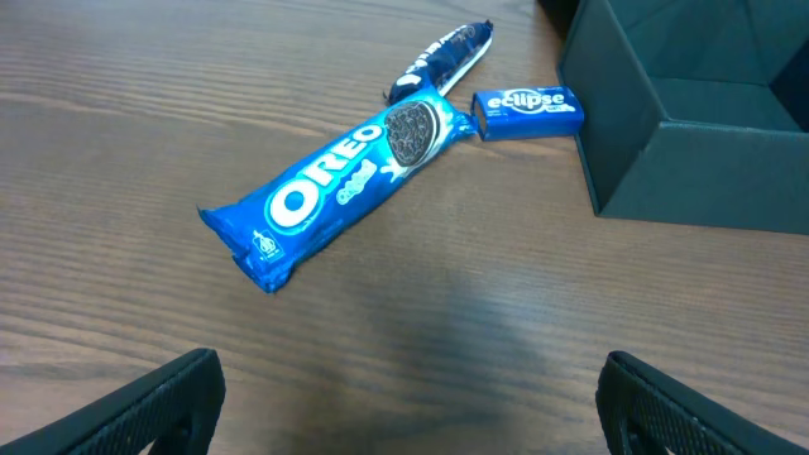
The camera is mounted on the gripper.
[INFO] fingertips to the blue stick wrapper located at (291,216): 14 centimeters.
